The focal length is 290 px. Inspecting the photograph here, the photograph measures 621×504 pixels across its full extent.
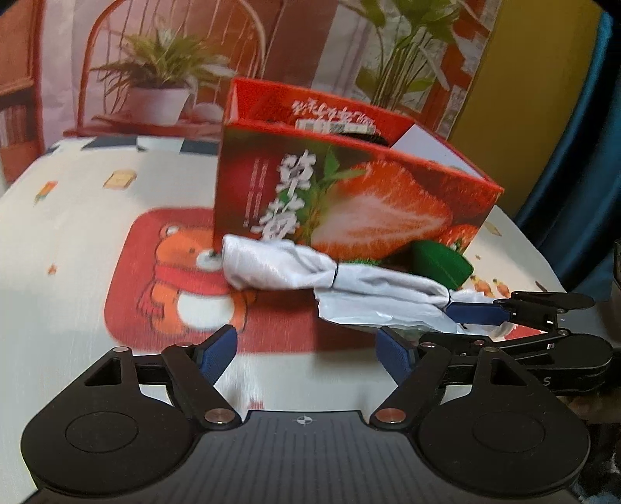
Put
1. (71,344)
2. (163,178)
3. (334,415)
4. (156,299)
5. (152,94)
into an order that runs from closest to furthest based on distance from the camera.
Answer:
1. (334,415)
2. (71,344)
3. (156,299)
4. (163,178)
5. (152,94)

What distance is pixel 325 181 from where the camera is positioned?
0.762 ft

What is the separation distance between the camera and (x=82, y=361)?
15.5cm

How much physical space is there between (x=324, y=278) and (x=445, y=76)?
0.670m

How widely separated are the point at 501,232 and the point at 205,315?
0.587m

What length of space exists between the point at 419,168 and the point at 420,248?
0.091 meters

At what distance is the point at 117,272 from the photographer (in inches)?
8.72

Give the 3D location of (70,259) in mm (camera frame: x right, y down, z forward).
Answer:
(-229, 0, 214)

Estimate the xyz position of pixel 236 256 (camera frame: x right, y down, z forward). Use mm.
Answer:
(-51, -3, 210)

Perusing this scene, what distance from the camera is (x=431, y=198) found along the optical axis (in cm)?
26.3

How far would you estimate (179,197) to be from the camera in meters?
0.322

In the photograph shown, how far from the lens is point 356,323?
7.69 inches

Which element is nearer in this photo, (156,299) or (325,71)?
(156,299)

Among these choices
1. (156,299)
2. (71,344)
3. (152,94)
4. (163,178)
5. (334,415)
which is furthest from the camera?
(152,94)

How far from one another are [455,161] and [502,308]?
23.7 cm

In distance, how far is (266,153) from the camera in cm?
20.8

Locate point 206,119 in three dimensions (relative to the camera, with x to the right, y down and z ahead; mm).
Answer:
(-220, -312, 565)

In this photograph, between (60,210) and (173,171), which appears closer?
(60,210)

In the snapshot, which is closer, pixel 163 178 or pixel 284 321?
pixel 284 321

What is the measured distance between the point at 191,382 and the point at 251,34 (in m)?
0.647

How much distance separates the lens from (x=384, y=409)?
6.1 cm

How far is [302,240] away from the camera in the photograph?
27.3cm
